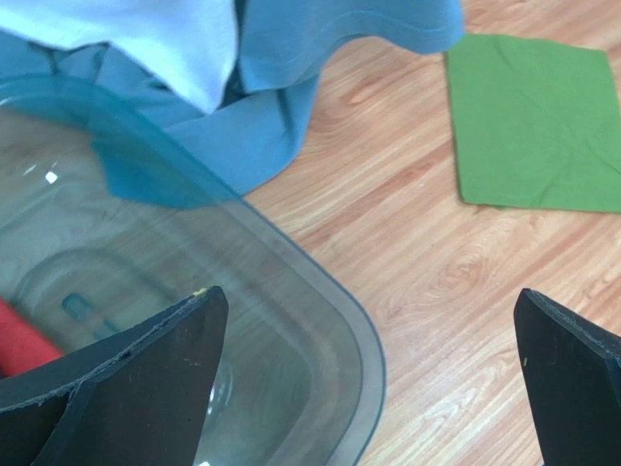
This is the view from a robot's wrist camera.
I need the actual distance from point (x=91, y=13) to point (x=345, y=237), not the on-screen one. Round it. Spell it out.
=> eleven inches
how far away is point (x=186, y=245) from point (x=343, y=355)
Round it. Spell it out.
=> six inches
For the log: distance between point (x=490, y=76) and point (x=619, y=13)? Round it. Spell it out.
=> eight inches
